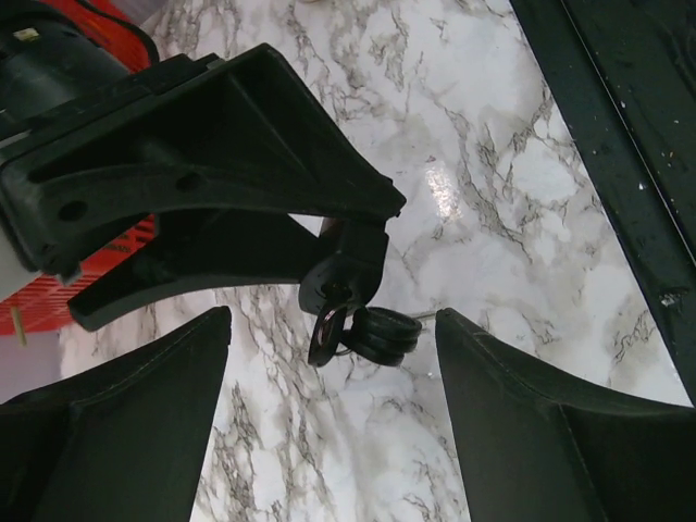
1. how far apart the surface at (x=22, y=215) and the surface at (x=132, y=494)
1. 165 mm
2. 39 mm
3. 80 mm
3
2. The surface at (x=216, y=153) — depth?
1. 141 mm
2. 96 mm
1
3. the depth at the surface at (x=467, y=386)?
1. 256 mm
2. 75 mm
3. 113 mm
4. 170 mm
3
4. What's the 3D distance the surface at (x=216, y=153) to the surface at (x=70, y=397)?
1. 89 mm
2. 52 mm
1
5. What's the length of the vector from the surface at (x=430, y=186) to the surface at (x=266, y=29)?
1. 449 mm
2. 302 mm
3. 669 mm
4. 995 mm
2
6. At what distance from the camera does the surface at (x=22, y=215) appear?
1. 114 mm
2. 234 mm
1
